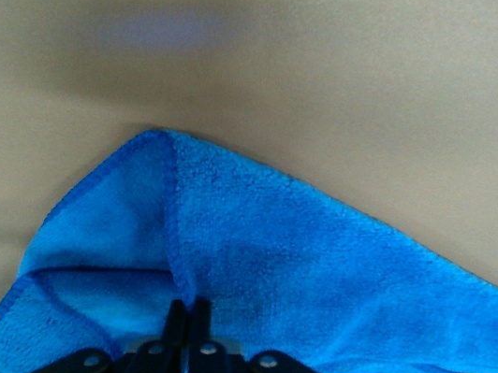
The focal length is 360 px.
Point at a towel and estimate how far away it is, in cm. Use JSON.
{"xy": [289, 256], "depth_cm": 15.2}
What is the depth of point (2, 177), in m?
0.143
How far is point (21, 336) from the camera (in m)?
0.163
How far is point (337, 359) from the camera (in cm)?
18.1
